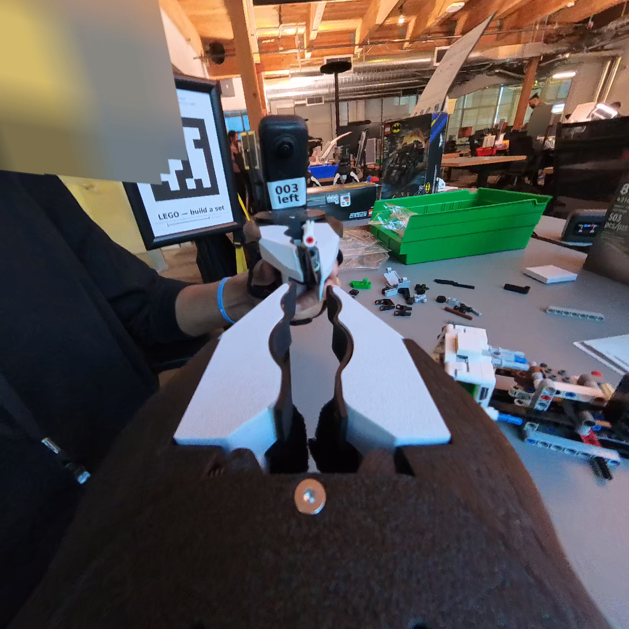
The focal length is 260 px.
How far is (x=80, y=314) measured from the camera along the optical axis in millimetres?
278

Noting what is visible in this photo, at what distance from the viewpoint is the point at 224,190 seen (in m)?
0.65

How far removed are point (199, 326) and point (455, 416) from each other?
404 mm

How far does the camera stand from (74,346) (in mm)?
265

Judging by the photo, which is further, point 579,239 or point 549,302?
point 579,239

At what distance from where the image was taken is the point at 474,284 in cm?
44.5

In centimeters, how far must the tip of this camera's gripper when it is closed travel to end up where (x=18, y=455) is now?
25.9

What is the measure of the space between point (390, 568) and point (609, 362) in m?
0.37

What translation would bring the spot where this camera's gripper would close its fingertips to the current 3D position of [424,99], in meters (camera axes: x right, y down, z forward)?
(0.457, -0.880, 0.946)

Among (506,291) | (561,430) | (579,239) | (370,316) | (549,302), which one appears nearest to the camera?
(370,316)

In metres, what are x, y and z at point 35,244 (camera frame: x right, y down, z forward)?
(-0.266, -0.066, 0.252)

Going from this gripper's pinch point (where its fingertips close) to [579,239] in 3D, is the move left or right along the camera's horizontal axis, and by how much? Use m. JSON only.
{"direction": "right", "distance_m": 0.560}

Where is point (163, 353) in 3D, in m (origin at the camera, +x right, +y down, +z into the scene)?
(-0.248, 0.064, 0.433)

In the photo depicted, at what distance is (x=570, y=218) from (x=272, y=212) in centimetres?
65.3

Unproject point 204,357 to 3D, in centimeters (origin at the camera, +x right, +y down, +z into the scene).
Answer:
(-3.6, 1.4, 8.7)

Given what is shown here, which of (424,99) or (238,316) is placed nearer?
(238,316)

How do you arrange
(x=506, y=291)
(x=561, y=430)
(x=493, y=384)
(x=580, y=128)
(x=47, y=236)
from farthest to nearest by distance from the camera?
(x=580, y=128)
(x=506, y=291)
(x=47, y=236)
(x=561, y=430)
(x=493, y=384)

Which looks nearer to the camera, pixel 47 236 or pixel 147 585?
pixel 147 585

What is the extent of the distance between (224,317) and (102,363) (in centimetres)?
14.9

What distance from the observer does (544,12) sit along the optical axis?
4637 millimetres

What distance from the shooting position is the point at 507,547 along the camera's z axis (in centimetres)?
4.3

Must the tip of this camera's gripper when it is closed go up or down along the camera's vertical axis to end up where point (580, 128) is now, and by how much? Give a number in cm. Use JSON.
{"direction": "up", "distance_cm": 85.4}

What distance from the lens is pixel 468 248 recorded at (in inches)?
21.34

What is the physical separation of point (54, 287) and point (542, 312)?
572 millimetres

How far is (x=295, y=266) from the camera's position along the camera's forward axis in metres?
0.17

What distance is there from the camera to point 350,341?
94 millimetres

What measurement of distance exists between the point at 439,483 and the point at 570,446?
0.22m
